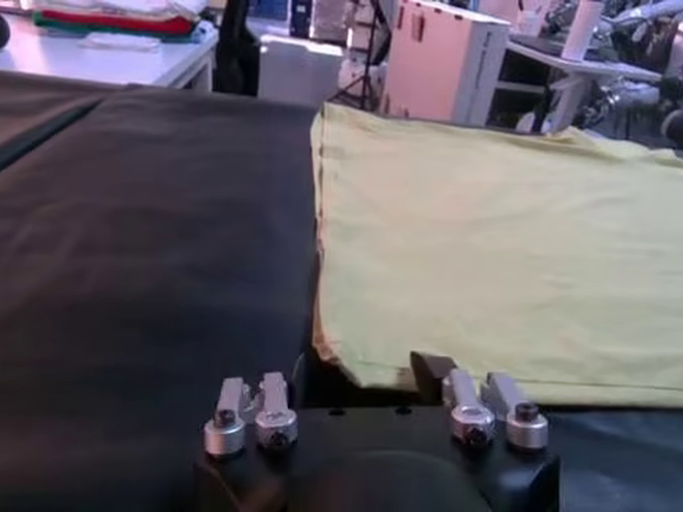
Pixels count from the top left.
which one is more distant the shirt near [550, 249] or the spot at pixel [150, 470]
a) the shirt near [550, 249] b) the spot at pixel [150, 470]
a)
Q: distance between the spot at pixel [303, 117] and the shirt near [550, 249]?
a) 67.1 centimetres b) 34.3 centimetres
b)
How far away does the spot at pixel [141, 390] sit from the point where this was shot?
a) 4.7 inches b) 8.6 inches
b)
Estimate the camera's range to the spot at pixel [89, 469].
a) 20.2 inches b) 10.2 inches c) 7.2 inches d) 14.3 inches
c)
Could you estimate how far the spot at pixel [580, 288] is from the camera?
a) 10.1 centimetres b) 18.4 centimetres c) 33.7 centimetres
c)
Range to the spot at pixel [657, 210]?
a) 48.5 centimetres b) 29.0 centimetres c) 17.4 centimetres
a)
